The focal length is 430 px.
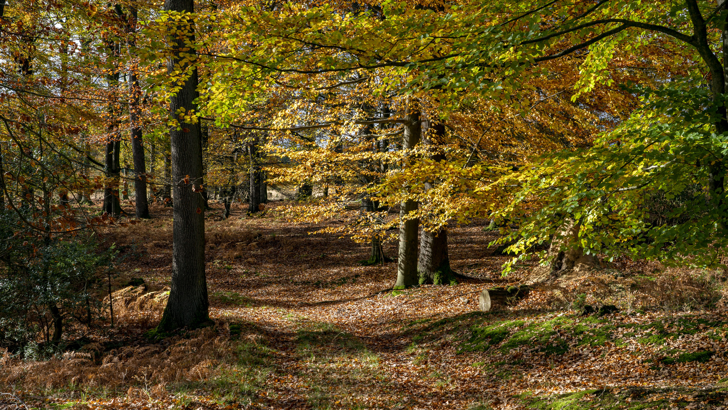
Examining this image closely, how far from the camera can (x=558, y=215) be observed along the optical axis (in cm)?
529

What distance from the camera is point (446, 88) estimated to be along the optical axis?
14.7 feet

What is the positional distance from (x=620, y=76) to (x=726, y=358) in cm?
604

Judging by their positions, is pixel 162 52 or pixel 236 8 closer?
pixel 162 52

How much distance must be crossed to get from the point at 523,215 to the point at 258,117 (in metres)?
7.61

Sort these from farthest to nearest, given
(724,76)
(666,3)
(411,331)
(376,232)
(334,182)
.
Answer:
(334,182)
(376,232)
(411,331)
(666,3)
(724,76)

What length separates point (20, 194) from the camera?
6055mm

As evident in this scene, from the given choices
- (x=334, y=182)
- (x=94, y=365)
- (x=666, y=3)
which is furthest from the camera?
(x=334, y=182)

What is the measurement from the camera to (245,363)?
22.9 feet

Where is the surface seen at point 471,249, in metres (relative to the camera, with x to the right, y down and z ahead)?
(4.37, 1.79, 17.31)

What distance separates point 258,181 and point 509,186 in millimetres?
19467

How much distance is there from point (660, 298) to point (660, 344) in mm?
1868

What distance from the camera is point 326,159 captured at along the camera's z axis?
39.4ft

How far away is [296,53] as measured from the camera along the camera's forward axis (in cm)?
557

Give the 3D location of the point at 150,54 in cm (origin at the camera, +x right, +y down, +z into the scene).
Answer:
(-245, -173, 489)

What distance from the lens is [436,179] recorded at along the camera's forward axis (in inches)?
365

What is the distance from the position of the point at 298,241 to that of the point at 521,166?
1520 centimetres

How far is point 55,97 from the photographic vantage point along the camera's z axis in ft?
14.8

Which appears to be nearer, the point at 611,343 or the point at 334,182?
the point at 611,343

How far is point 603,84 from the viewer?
21.1ft

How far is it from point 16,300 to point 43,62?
20.2ft

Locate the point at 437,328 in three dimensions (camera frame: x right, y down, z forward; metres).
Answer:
(1.58, 2.65, 9.13)

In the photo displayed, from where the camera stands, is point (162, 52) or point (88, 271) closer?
point (162, 52)
